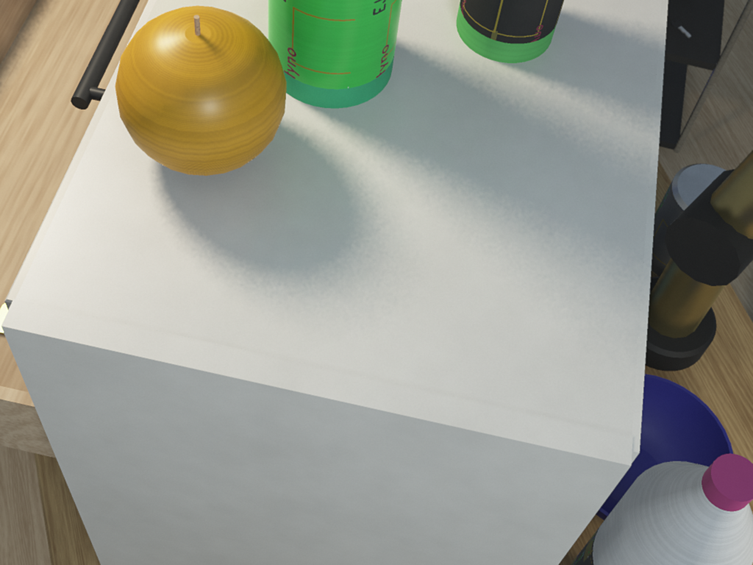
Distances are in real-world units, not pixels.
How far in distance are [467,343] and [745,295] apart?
1.71 meters

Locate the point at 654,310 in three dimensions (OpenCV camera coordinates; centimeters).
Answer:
(26.2, 2.7, 97.9)

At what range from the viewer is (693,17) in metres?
2.11

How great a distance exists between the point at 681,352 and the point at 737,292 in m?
1.16

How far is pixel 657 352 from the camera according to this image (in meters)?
0.98

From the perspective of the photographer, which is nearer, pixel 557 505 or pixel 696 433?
pixel 557 505

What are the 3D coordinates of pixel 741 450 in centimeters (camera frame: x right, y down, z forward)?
(34.0, 15.7, 96.9)

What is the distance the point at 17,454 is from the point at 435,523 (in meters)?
1.35

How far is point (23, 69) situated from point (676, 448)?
65.5cm

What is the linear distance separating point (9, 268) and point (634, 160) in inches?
17.28

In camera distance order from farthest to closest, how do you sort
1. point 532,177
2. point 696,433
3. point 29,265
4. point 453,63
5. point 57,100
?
point 696,433
point 57,100
point 453,63
point 532,177
point 29,265

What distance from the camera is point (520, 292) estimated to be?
1.667 ft

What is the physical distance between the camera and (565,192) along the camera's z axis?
54.5cm

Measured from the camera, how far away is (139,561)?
73.1 centimetres

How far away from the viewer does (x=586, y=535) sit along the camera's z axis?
910 millimetres

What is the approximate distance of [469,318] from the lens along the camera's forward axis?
497 millimetres

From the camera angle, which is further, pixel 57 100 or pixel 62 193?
pixel 57 100

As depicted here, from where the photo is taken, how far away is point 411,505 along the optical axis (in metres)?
0.55

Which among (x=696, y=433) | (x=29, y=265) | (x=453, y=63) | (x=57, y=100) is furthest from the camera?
(x=696, y=433)

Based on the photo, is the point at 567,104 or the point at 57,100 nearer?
the point at 567,104

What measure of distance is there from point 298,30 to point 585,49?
0.18m

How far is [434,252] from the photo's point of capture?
51.6 cm

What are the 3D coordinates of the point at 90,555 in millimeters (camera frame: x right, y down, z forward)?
(-237, 226, 863)
